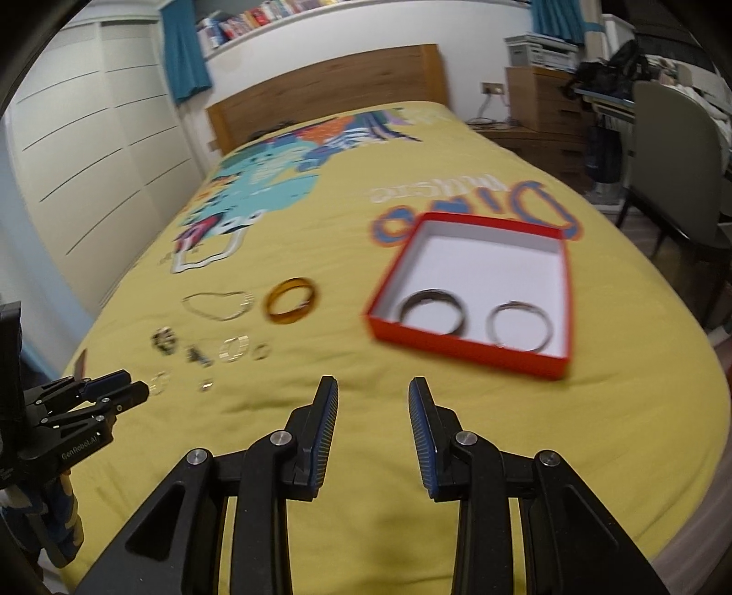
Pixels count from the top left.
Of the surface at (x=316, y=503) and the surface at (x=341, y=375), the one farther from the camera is the surface at (x=341, y=375).
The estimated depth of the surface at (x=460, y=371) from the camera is 10 in.
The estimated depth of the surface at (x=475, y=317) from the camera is 11 in.
